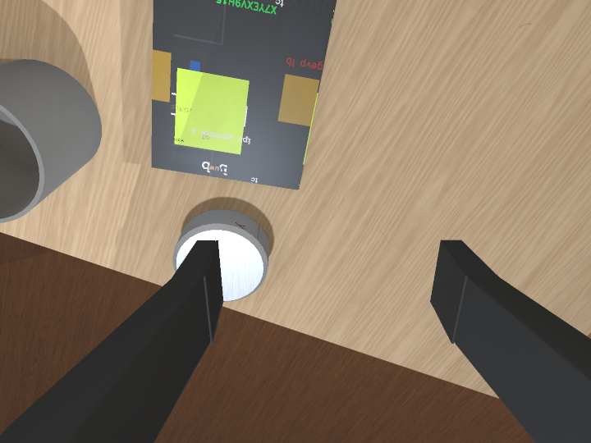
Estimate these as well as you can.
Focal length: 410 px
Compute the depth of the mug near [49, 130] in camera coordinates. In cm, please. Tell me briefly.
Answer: Measured from the camera, the mug near [49, 130] is 26.5 centimeters away.
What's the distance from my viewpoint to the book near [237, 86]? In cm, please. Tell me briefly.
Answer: Seen from the camera, the book near [237, 86] lies at a depth of 30.9 centimeters.
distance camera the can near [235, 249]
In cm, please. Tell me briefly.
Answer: The can near [235, 249] lies at roughly 35.6 centimeters from the camera.
